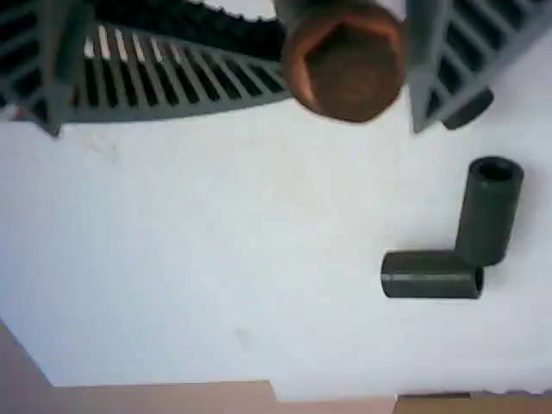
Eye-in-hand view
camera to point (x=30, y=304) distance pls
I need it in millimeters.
About 220 mm.
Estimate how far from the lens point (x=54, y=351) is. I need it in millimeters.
About 221 mm.
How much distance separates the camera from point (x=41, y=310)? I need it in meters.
About 0.222 m.
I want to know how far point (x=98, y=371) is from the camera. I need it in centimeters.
About 22.3 cm.
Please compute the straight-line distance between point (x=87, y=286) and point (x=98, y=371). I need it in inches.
About 1.9 in.
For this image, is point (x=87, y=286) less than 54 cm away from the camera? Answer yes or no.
Yes.
